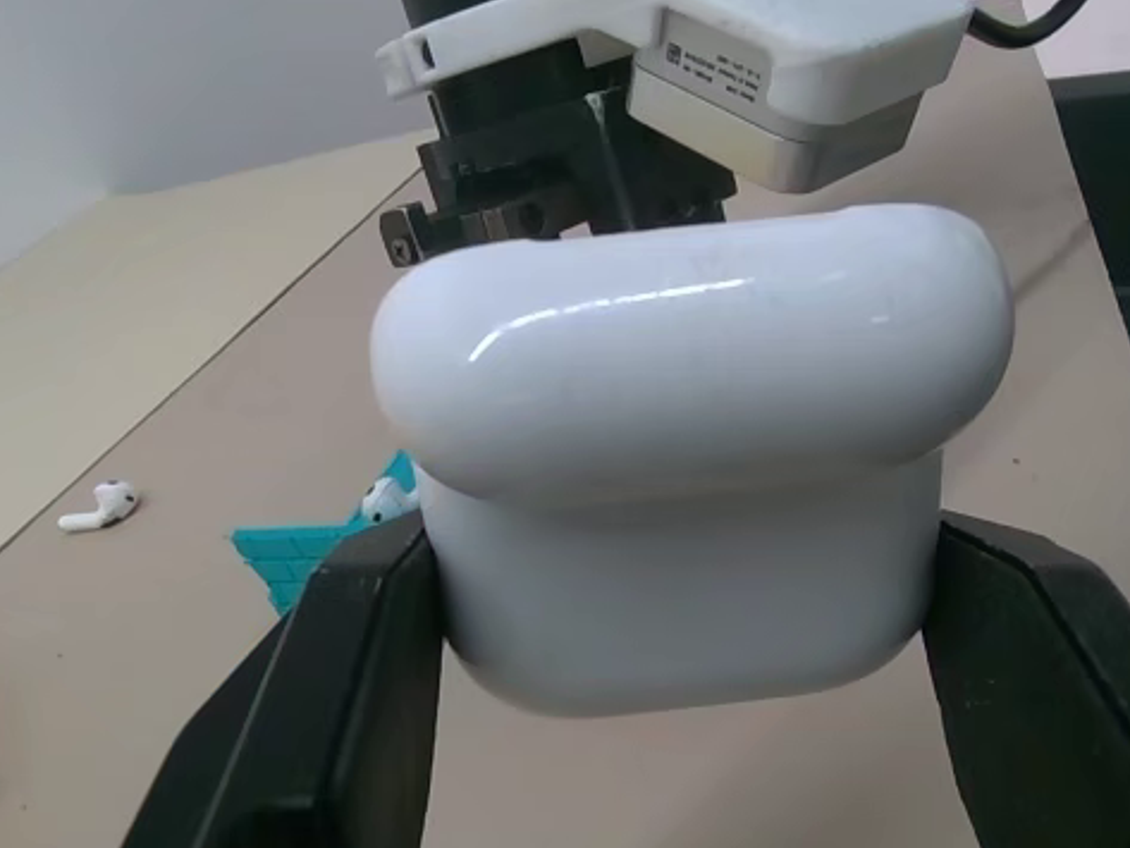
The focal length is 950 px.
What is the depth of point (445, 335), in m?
0.069
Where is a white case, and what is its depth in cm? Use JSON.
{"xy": [696, 450], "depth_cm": 7.2}
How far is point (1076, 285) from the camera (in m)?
0.280
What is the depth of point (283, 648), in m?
0.071
